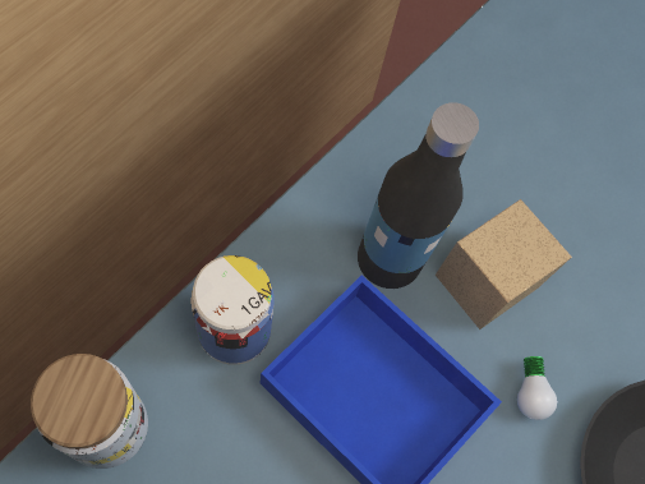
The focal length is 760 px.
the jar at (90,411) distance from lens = 20.2 inches.
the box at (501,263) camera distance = 24.8 inches.
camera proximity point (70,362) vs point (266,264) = Point (70,362).
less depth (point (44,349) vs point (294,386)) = Point (294,386).
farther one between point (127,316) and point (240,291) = Point (127,316).
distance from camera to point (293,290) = 27.1 inches.
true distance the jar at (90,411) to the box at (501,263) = 13.4 inches.
